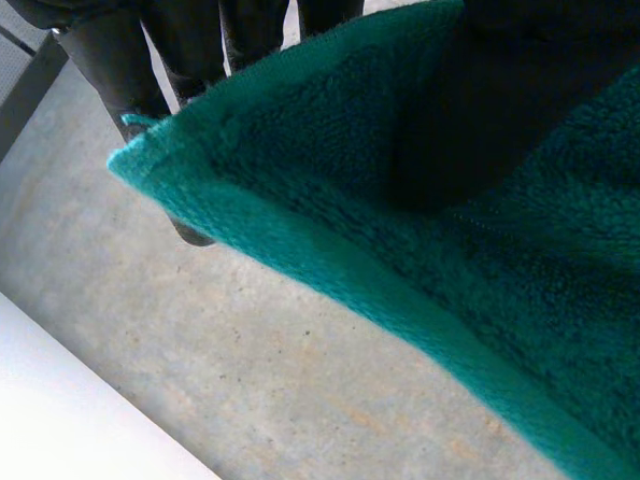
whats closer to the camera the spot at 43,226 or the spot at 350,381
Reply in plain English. Looks like the spot at 350,381.
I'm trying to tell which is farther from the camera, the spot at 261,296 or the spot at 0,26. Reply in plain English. It would be the spot at 0,26.
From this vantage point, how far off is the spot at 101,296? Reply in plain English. Roughly 0.906 meters.
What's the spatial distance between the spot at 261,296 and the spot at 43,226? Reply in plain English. About 0.615 meters, straight-line.
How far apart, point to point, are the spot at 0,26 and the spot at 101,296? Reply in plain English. 0.729 meters
